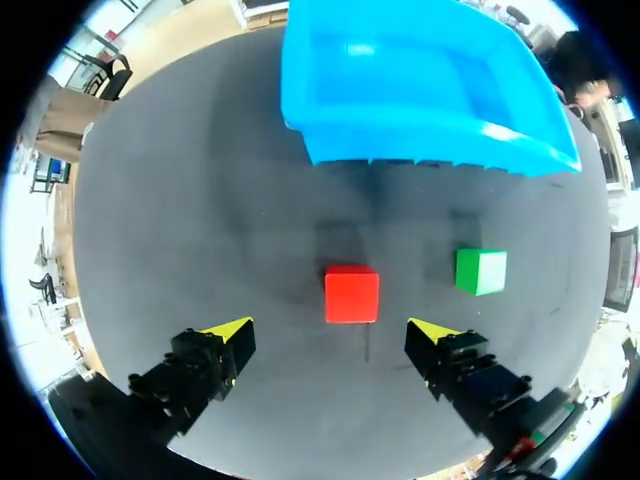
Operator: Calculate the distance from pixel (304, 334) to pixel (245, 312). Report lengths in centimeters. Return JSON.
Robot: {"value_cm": 5}
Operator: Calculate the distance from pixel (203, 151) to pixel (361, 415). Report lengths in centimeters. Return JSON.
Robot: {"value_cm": 27}
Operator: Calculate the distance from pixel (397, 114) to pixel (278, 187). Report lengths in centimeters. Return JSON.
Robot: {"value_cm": 9}
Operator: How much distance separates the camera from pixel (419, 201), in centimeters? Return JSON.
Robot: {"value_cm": 14}
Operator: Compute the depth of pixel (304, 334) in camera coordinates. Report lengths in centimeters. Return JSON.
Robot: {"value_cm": 14}
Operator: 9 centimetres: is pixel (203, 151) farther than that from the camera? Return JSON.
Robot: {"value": true}
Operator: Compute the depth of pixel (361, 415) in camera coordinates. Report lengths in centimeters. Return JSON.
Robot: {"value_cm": 15}
